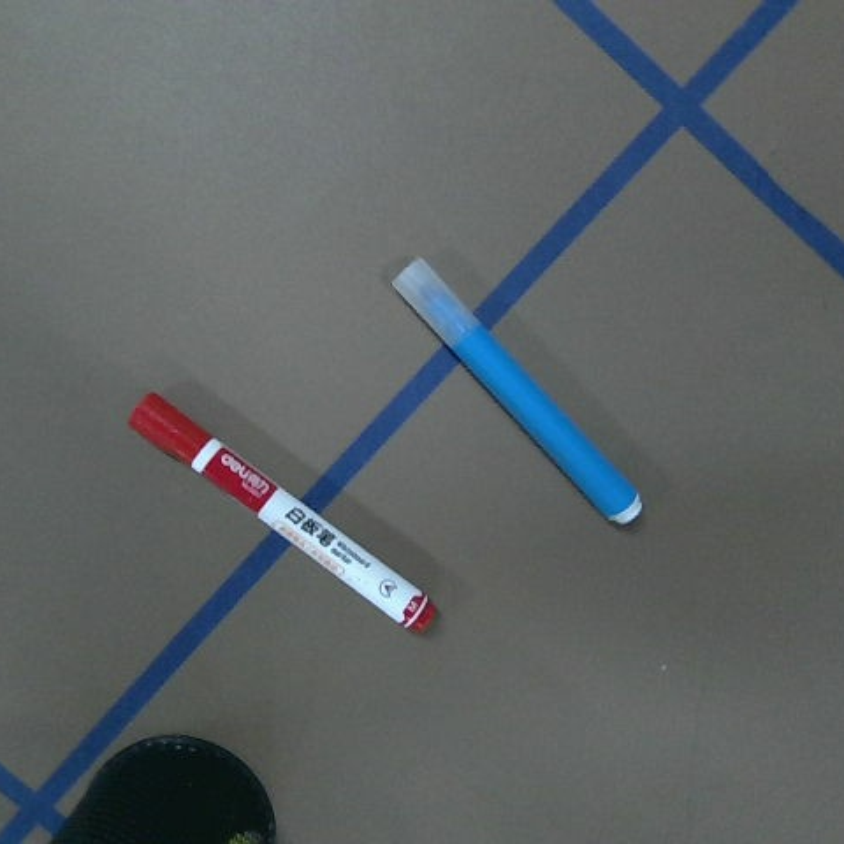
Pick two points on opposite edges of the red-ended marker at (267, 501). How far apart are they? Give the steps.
Real size ≈ 14.3 cm
Edge pixels: (137, 405), (429, 622)
Size in pixels = √((429 − 137)² + (622 − 405)²) = 364 px
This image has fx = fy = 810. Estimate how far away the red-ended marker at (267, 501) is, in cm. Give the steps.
Distance from the camera = focal length × real size / size in pixels = 810 × 14.3 / 364 = 31.8 cm
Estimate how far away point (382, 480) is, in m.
0.324
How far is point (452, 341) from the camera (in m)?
0.311
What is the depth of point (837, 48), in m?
0.303
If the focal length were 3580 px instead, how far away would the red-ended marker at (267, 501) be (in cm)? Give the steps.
Distance from the camera = focal length × real size / size in pixels = 3580 × 14.3 / 364 = 140.6 cm
